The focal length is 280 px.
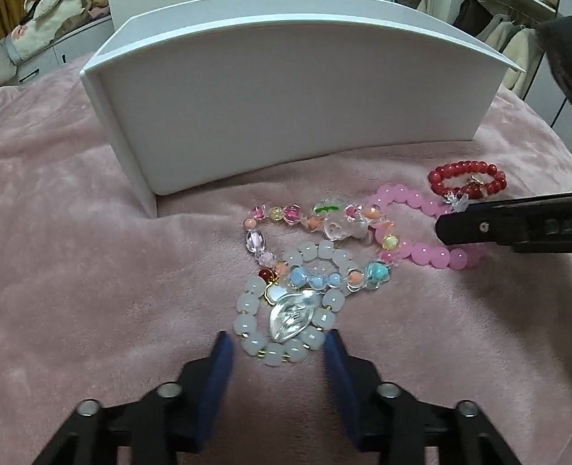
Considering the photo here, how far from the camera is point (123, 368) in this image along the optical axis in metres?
0.092

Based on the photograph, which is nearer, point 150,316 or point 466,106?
point 150,316

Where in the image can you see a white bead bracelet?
[246, 308]

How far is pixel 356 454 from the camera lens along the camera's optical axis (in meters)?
0.080

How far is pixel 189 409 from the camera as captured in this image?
64 millimetres

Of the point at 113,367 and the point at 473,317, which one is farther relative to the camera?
the point at 473,317

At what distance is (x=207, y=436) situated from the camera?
6.1cm

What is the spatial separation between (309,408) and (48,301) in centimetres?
14.0

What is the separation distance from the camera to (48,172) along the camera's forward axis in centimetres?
16.0

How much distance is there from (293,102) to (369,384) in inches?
5.28

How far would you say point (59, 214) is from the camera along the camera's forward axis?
5.28 inches

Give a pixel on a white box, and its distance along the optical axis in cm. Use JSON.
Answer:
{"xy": [294, 107], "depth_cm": 14.0}

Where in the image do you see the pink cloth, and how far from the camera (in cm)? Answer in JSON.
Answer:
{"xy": [45, 252], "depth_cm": 11.8}

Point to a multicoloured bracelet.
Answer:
(294, 218)

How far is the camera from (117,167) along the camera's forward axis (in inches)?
6.38

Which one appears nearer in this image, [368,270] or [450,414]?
[450,414]

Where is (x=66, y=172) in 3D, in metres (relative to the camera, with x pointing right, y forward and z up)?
(-0.164, 0.159, 0.052)

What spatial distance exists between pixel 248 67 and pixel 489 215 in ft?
0.435

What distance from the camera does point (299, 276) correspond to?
0.130m

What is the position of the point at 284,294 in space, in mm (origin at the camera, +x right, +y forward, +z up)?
(-1, 123, -28)

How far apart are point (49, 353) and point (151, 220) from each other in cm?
9.1
